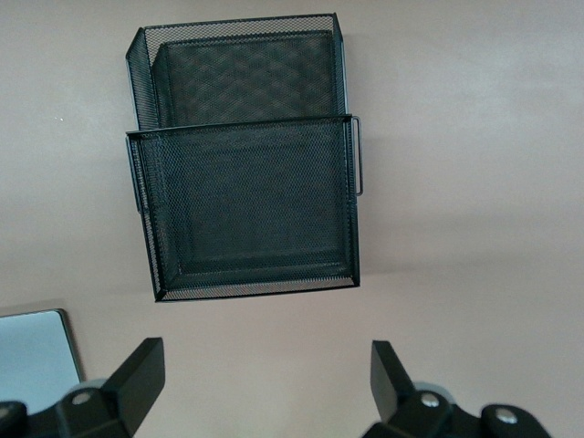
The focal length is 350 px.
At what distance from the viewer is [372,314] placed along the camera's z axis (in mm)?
589

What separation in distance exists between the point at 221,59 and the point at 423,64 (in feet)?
0.971

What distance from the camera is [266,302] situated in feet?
1.910

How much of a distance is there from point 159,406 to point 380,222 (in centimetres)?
49.9

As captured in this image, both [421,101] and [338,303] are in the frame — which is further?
[338,303]

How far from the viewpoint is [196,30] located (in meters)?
0.483

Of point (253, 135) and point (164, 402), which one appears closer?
point (253, 135)

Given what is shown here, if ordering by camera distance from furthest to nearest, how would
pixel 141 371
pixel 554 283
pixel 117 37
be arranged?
pixel 554 283, pixel 117 37, pixel 141 371

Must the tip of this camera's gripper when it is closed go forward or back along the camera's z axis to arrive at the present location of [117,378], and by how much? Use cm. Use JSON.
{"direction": "back", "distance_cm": 4.6}

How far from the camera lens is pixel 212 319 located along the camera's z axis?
1.925 feet

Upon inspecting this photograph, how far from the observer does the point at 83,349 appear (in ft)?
1.946

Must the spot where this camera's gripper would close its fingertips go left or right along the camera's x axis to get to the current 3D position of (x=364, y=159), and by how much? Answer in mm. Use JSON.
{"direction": "right", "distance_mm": 118}

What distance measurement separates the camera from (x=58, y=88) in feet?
1.685

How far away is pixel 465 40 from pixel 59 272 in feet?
2.366

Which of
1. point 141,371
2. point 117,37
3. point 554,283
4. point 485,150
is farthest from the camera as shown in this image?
point 554,283

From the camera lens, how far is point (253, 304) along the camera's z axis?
0.582 m

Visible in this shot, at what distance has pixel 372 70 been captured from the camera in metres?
0.516

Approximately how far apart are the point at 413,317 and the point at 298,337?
0.643ft

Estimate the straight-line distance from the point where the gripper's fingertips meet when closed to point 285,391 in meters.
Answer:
0.511

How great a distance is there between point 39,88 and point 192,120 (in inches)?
8.96

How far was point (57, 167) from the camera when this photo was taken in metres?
0.535

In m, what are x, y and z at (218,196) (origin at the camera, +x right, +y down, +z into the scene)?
(-0.116, -0.036, 0.541)

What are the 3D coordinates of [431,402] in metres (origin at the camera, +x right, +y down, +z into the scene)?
(0.040, 0.053, 0.102)

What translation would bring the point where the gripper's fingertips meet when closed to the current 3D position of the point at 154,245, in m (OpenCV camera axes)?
(-0.155, -0.029, 0.255)

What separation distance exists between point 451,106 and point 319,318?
391 mm

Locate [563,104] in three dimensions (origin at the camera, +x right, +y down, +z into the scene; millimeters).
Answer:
(407, -175, 529)

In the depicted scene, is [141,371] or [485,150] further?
[485,150]
